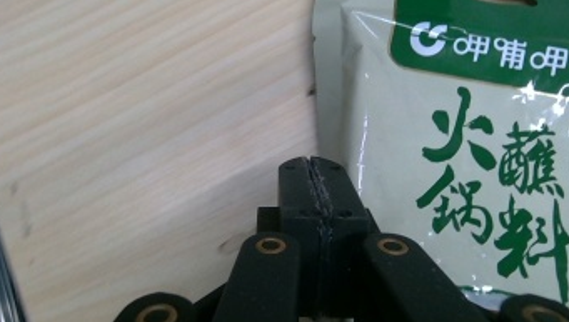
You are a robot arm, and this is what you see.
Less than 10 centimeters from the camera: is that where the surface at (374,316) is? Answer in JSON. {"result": true}
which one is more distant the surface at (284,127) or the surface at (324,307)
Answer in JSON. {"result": "surface at (284,127)"}
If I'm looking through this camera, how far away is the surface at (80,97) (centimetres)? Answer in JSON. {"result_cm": 14.0}
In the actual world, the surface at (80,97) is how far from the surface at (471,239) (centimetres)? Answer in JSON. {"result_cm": 14.4}
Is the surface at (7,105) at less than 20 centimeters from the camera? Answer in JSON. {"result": true}
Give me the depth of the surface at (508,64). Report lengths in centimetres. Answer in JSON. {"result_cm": 12.4}
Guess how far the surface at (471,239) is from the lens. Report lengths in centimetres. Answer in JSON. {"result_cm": 9.9}
